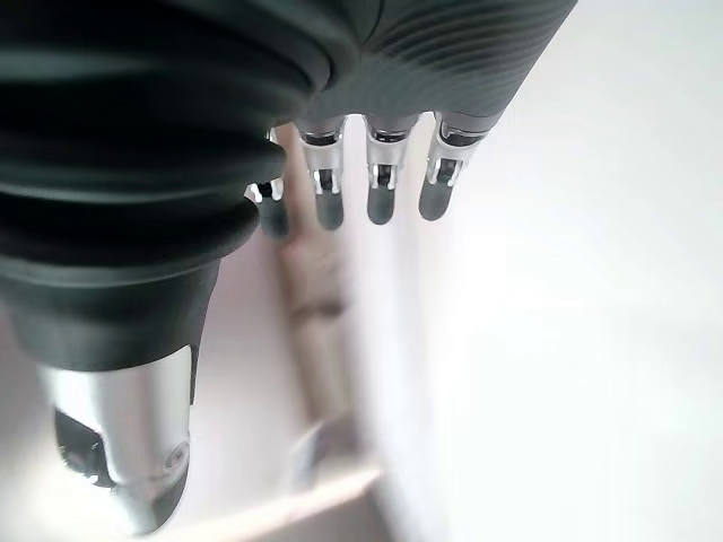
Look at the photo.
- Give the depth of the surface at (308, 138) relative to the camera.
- 139 mm
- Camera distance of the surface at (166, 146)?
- 48 mm
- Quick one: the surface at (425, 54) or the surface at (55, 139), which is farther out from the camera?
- the surface at (425, 54)
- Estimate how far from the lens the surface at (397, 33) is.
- 66 mm
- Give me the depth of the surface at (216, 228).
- 60 mm
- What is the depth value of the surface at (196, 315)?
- 67 mm
